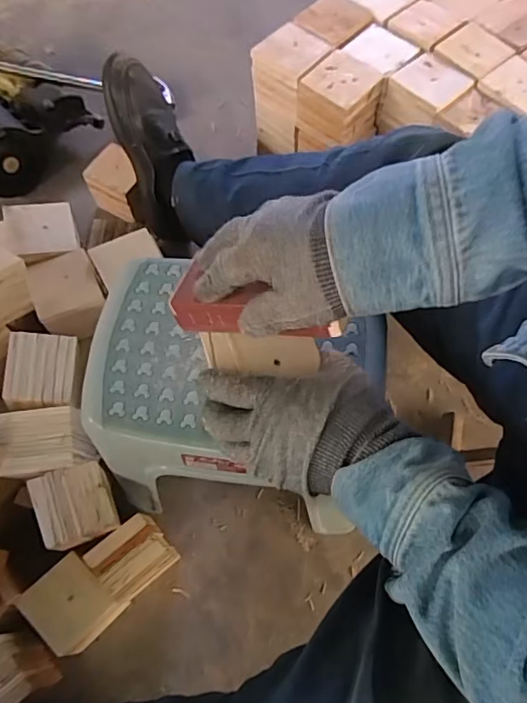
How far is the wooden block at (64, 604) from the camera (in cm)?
69.6
